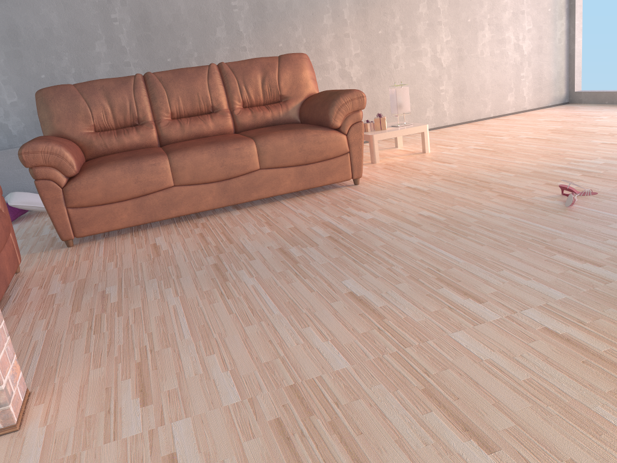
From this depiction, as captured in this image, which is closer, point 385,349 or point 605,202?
point 385,349

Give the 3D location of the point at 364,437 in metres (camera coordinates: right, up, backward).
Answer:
(0.13, -0.49, -1.26)

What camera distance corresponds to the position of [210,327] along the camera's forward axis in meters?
1.93

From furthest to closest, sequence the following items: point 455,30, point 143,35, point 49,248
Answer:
point 455,30
point 143,35
point 49,248

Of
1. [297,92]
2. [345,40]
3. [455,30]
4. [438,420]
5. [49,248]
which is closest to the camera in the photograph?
[438,420]

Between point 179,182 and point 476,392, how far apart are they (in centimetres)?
244

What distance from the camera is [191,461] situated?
126cm

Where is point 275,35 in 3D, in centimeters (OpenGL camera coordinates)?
(-32, 184, -504)

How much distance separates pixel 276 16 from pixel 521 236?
3.55m

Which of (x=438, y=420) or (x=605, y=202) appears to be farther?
(x=605, y=202)

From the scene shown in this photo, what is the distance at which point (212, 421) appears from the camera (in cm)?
140

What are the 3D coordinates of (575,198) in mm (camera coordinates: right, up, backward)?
(1332, 164, -2670)

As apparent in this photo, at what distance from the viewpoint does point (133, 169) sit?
10.6ft

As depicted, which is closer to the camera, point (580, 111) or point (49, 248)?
point (49, 248)

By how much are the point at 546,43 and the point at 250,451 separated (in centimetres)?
614

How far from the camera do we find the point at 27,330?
214 cm

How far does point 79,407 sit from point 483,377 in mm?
1140

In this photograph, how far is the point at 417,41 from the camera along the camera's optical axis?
5521 mm

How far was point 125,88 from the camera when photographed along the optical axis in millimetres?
3830

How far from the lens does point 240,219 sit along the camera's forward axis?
3.33 m

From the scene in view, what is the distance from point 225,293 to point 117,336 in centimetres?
45

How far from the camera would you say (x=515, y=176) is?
11.1 feet

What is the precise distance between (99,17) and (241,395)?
4103 millimetres
